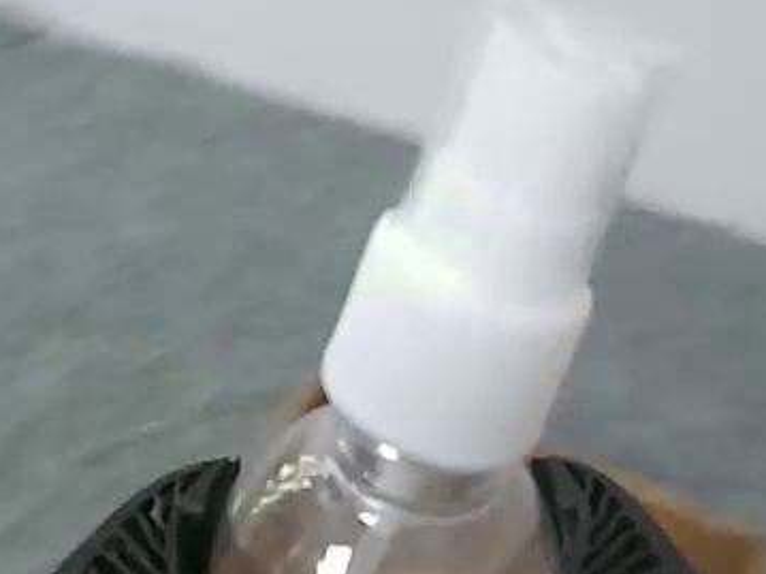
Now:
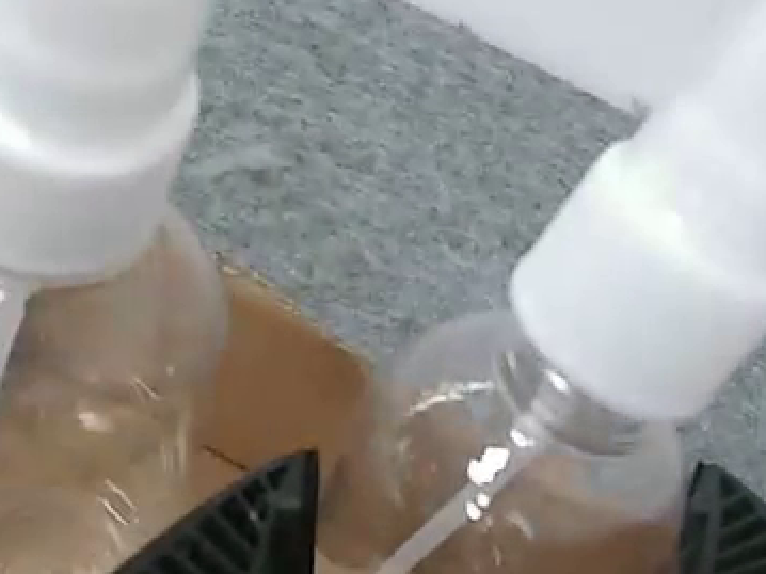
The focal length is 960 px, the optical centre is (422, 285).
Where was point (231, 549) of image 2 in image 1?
on the gripper
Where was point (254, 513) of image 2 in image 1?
on the gripper
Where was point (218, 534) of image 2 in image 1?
on the gripper
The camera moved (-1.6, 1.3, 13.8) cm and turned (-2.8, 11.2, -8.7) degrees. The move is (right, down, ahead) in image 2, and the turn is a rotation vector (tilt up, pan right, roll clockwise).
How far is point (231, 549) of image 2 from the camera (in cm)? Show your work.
In image 1: it moves with the camera, so can't triangulate
Estimated depth: about 12.3 cm
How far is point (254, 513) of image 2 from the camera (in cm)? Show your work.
In image 1: it moves with the camera, so can't triangulate
Estimated depth: about 13.1 cm
